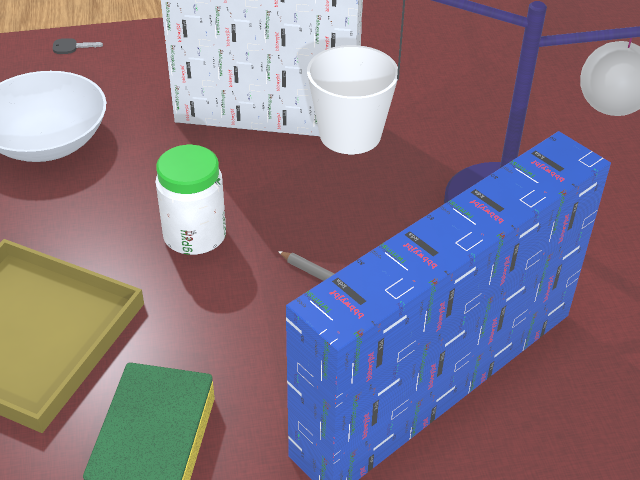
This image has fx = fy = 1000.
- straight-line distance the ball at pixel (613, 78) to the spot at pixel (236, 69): 0.392 m
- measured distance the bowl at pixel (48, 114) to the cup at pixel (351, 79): 0.362 m
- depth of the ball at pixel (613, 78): 0.877 m
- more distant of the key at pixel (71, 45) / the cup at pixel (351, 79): The key
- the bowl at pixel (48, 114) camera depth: 1.120 m
